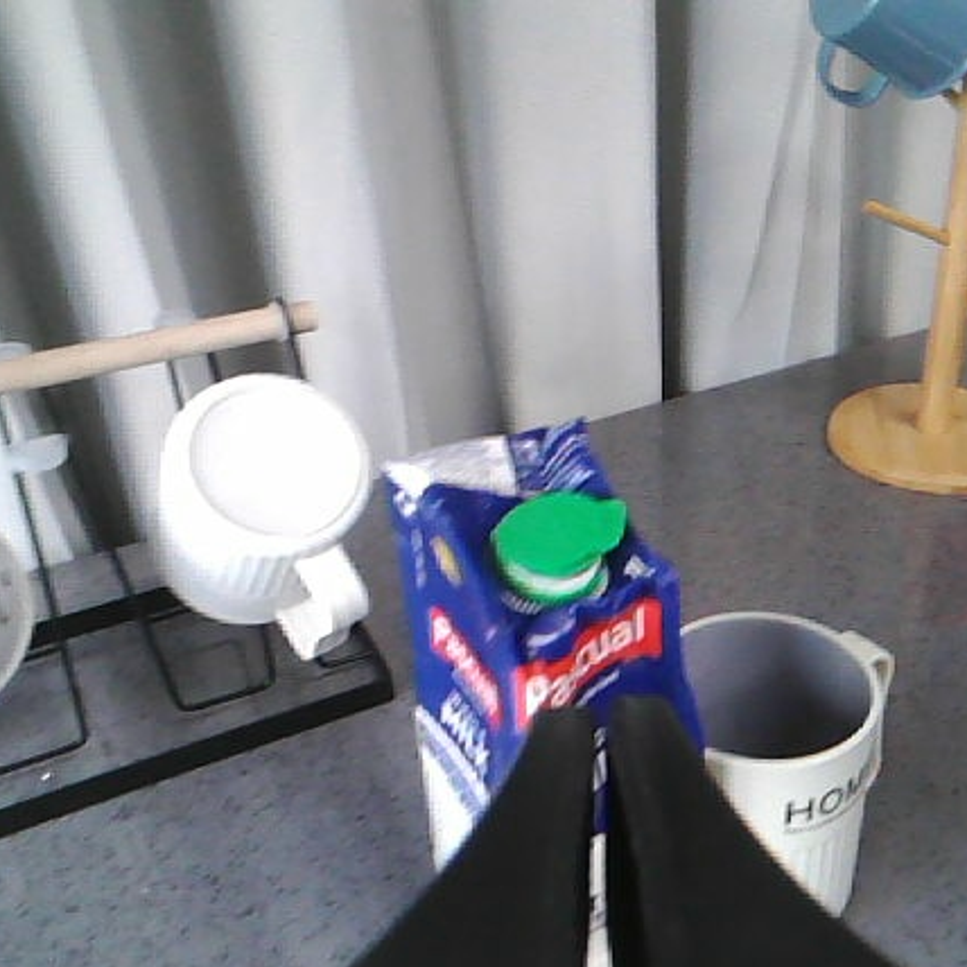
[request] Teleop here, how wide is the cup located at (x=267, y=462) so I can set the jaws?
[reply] 7.9 cm.
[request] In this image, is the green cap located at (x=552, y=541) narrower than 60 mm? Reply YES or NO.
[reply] YES.
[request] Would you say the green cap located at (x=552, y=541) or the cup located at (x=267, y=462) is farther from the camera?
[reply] The cup.
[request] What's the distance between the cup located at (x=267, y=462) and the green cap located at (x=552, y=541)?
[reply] 16.7 cm.
